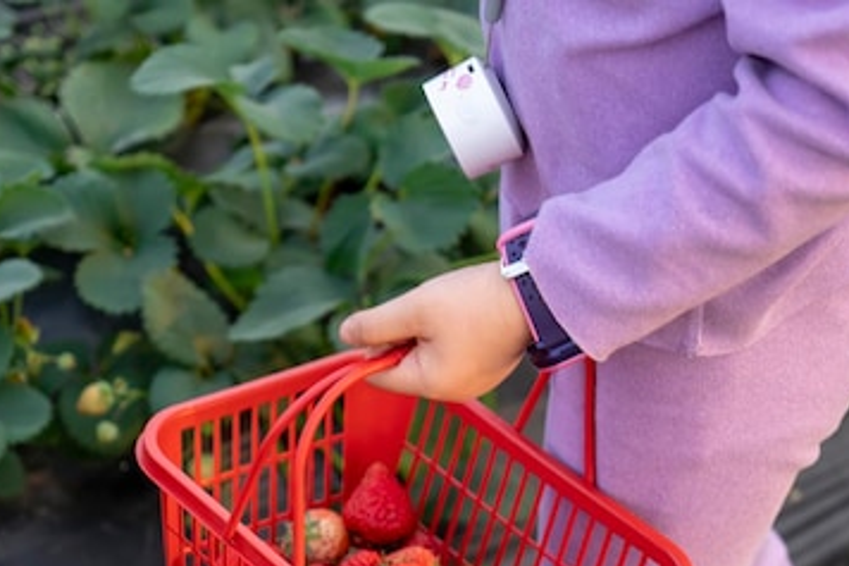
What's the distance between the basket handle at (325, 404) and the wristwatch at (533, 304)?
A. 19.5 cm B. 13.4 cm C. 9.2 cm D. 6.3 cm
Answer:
C. 9.2 cm
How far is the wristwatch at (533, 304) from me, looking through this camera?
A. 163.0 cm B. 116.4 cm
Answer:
B. 116.4 cm
